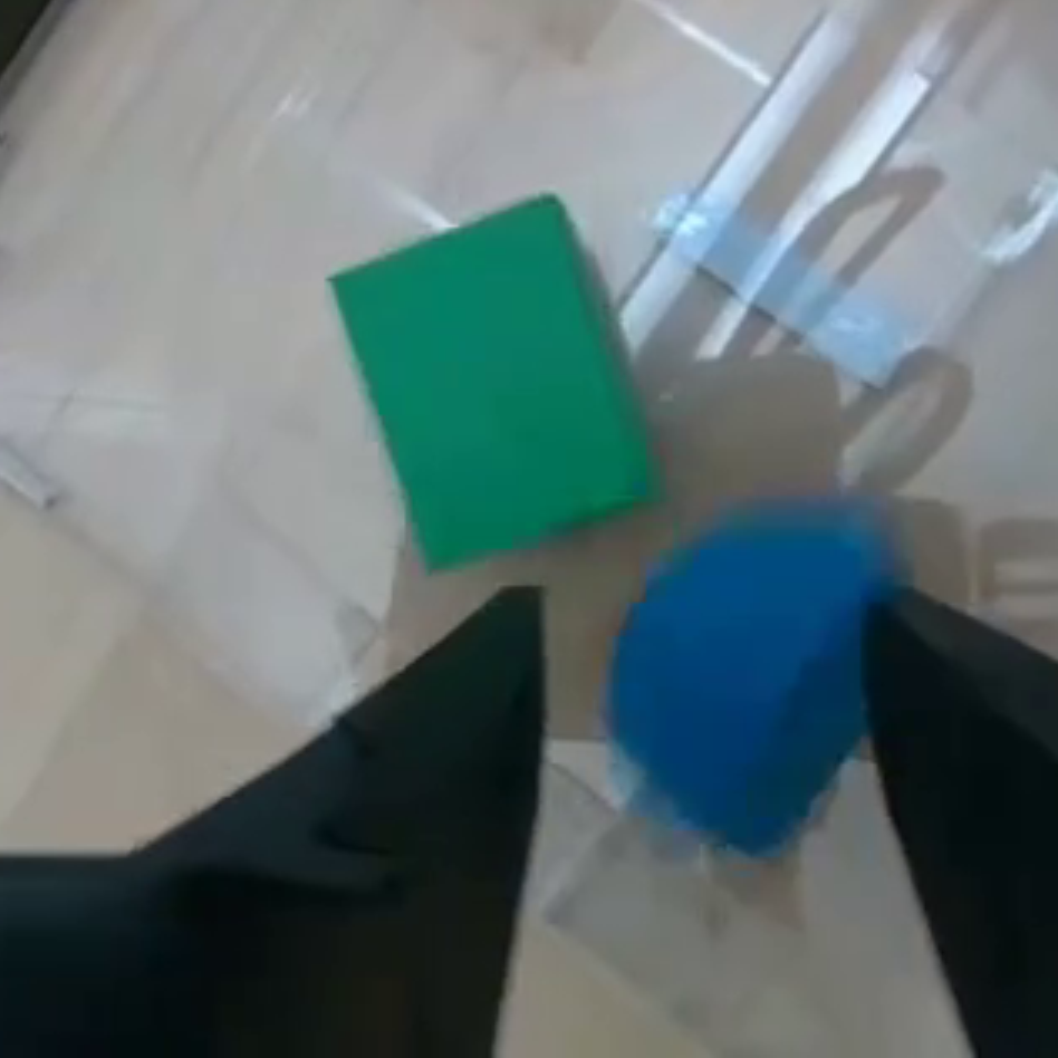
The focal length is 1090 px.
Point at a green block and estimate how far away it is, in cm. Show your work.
Location: (477, 319)
Opposite edges: (449, 236), (550, 534)
Apparent span = √((550 − 449)² + (534 − 236)²) = 315 px
Actual span ≈ 3.6 cm
Depth = focal length × actual span ÷ apparent span = 1090 × 3.6 ÷ 315 = 12.5 cm
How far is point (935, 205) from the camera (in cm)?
14.4
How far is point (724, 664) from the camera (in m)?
0.110
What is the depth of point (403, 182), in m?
0.152
